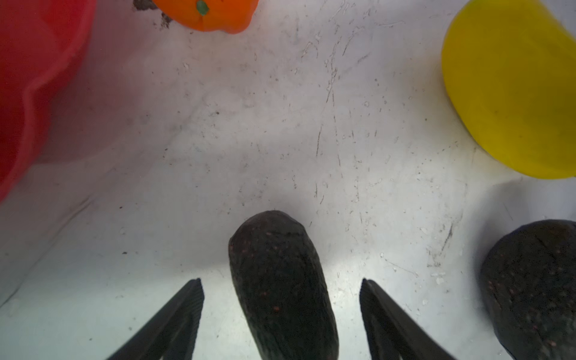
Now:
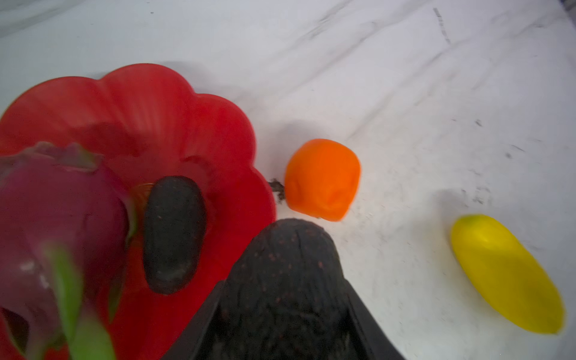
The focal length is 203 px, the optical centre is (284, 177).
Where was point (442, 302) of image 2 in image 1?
[419, 158]
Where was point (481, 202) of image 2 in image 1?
hidden
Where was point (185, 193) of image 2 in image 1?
out of view
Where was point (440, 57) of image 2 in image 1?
out of view
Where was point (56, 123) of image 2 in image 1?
out of view
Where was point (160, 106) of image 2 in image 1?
out of view
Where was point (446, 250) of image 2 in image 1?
[434, 88]
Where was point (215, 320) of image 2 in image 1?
on the gripper
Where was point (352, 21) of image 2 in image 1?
out of view
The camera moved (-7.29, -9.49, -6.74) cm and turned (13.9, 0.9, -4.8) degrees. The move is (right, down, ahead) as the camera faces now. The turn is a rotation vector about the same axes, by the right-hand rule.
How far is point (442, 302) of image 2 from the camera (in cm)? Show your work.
Match in image 1: (419, 158)
Lens distortion: small, but non-square pixels can throw off triangulation
Depth ≈ 21.9 cm
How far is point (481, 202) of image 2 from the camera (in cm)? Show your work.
Match in image 1: hidden, so can't triangulate
Depth ≈ 25.5 cm
